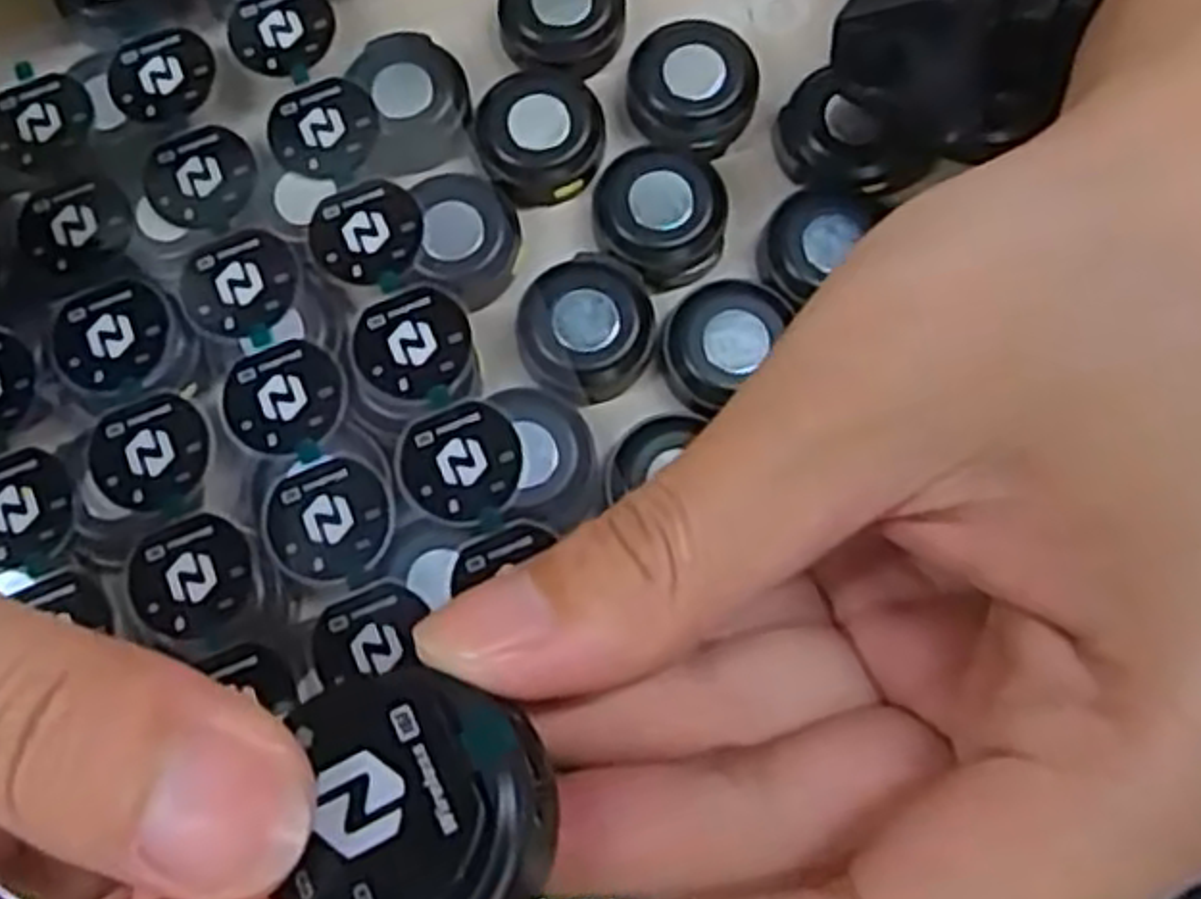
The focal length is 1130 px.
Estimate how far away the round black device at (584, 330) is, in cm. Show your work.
Edge pixels: (584, 257), (584, 404)
Actual span ≈ 3.1 cm
Span in the image = 404 − 257 = 147 px
Distance = focal length × actual span ÷ span in the image = 1130 × 3.1 ÷ 147 = 23.8 cm
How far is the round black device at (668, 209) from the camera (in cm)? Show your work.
Edge pixels: (659, 146), (659, 290)
Actual span ≈ 3.1 cm
Span in the image = 290 − 146 = 144 px
Distance = focal length × actual span ÷ span in the image = 1130 × 3.1 ÷ 144 = 24.3 cm
